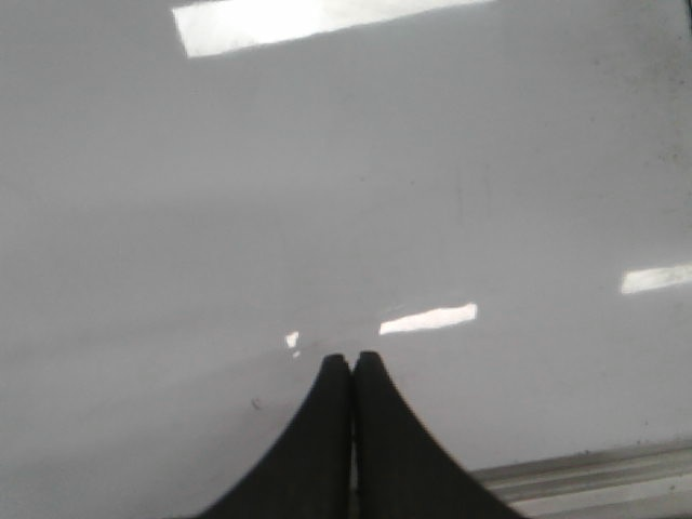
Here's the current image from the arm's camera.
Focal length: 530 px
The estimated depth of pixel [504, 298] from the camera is 15 cm.
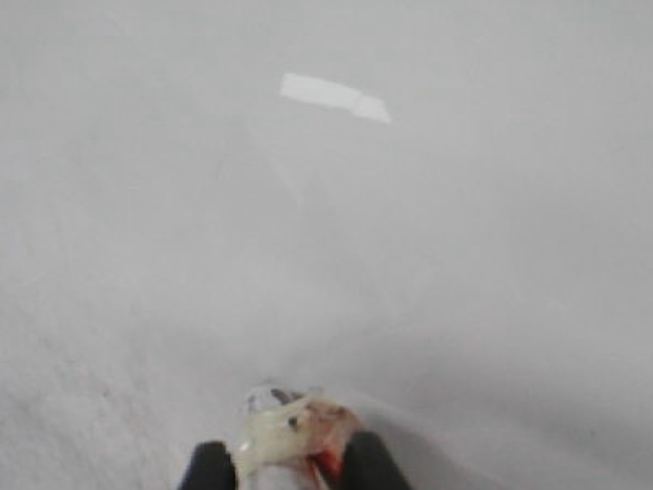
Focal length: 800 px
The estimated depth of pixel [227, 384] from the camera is 24 cm.
